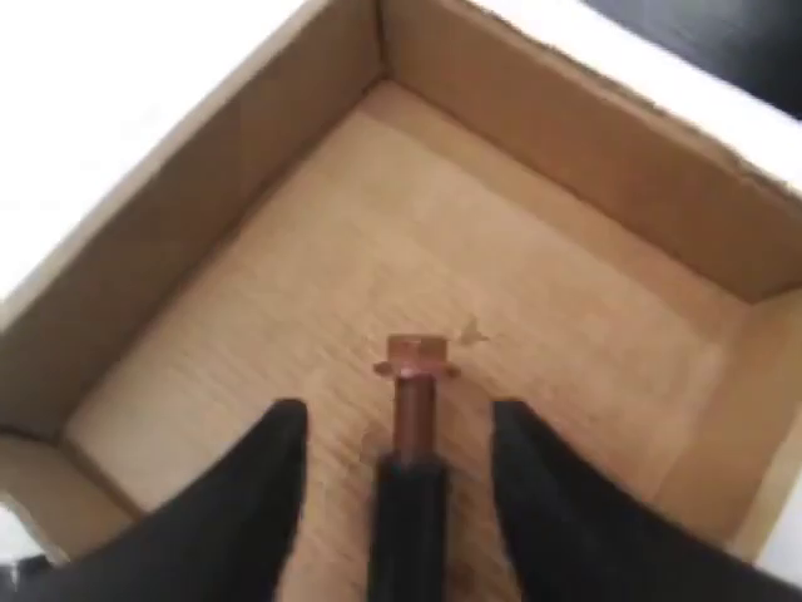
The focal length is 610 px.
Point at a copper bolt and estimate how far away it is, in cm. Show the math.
Pixel: (416, 363)
Endpoints: (407, 335), (434, 446)
Size in the image = sqrt((434 - 407)^2 + (446 - 335)^2) = 114 px
True size: about 2.8 cm
Depth = focal length * true size / size in the image = 610 * 2.8 / 114 = 15.0 cm
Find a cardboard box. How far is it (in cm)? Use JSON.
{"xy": [407, 166], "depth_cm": 19.5}
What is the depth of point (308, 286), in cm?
18.0
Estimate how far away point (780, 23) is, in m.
0.221
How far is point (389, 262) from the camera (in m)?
0.183
